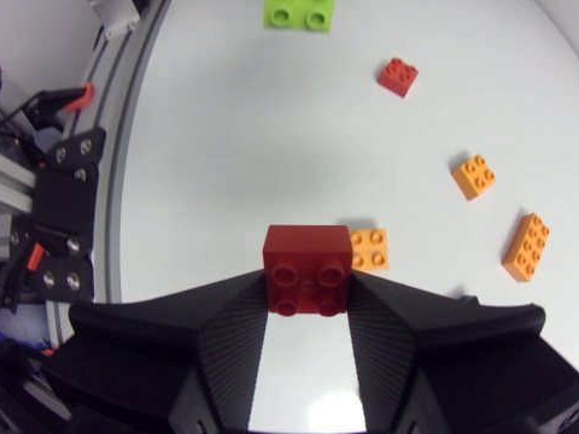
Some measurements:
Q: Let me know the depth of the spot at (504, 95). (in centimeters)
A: 24.2 cm
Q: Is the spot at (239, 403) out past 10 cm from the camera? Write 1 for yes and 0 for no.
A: 0
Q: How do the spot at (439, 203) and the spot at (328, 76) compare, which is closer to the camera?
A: the spot at (439, 203)
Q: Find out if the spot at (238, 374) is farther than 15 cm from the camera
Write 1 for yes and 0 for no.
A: 0
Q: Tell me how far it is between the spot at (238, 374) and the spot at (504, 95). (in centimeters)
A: 38.7 cm
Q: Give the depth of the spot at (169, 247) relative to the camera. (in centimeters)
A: 22.0 cm
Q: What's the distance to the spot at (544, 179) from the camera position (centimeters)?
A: 21.5 cm
